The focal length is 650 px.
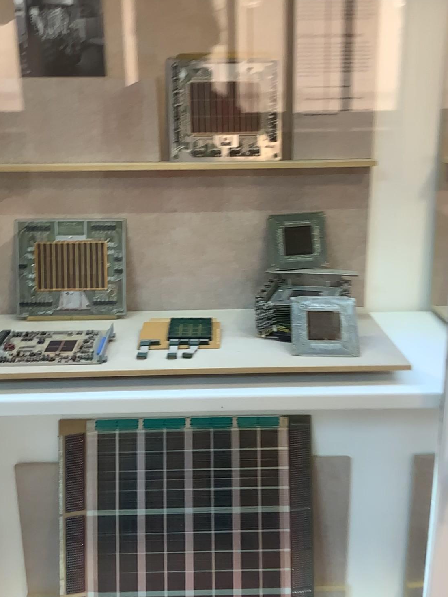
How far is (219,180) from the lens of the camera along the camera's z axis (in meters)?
1.20

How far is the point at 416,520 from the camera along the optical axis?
1.48m

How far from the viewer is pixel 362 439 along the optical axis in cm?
140

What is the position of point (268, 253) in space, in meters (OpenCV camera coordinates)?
(0.08, -0.09, 1.23)

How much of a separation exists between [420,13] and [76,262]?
2.53ft

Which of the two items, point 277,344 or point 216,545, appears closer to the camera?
point 277,344

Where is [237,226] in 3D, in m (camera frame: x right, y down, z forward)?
(0.03, -0.14, 1.22)

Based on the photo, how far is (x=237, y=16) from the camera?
112 centimetres

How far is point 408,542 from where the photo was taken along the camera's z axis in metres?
1.50

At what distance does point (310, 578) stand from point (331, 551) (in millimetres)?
75

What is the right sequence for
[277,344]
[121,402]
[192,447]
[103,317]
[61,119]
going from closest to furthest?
1. [121,402]
2. [277,344]
3. [61,119]
4. [103,317]
5. [192,447]

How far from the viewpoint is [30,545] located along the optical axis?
147cm

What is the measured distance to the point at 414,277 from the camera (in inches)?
51.1

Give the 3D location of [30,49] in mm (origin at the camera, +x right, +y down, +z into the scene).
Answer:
(-341, -439, 1120)

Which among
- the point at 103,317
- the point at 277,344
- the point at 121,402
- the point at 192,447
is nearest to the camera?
the point at 121,402

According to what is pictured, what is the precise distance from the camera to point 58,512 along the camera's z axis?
141cm

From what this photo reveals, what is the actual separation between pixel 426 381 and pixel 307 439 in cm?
42

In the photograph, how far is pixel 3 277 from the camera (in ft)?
4.08

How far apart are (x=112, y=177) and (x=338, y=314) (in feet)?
1.59

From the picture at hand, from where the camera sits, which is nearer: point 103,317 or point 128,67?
point 128,67

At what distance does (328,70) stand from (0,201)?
646mm

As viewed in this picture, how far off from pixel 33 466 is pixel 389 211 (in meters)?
0.92

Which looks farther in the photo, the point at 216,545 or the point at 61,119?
the point at 216,545
